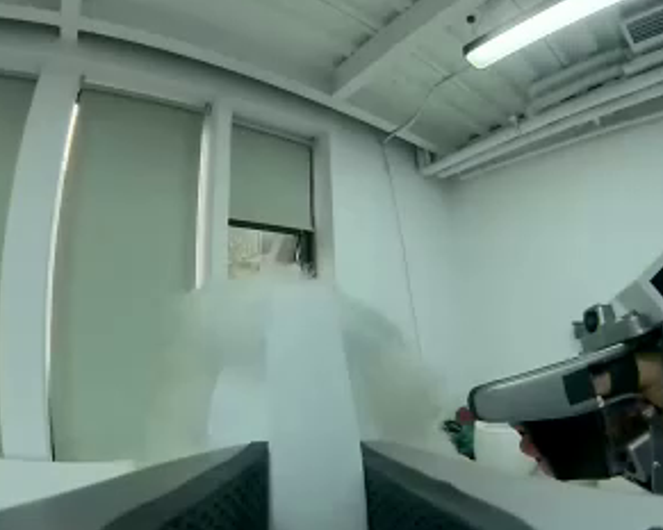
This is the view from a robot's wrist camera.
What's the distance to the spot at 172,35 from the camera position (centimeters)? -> About 149.5 centimeters.
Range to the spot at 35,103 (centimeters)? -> About 122.1 centimeters.
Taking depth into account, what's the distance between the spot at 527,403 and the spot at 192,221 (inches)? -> About 75.1 inches.
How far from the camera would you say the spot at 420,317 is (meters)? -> About 2.643 meters.
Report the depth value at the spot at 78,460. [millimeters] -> Depth: 1272 millimeters.
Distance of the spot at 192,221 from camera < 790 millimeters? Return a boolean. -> False
